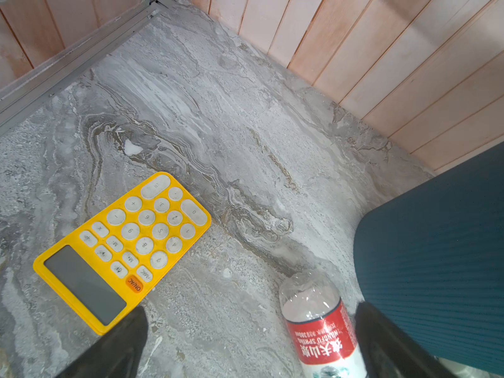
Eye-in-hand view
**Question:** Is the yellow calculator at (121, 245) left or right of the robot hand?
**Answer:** Left

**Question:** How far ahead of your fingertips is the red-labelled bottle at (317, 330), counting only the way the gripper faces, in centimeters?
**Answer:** 5.8 centimeters

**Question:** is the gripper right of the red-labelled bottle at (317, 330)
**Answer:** Nope

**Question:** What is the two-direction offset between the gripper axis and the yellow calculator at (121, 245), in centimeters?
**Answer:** Left: 12.3 centimeters and down: 4.4 centimeters

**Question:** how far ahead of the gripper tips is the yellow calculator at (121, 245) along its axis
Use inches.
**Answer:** 4.0 inches

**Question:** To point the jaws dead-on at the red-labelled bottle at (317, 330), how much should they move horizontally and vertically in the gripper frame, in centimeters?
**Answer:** Right: 6.2 centimeters and down: 10.1 centimeters

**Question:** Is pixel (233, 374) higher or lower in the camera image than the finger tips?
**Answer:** Lower

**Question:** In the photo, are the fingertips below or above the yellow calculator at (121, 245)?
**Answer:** Below

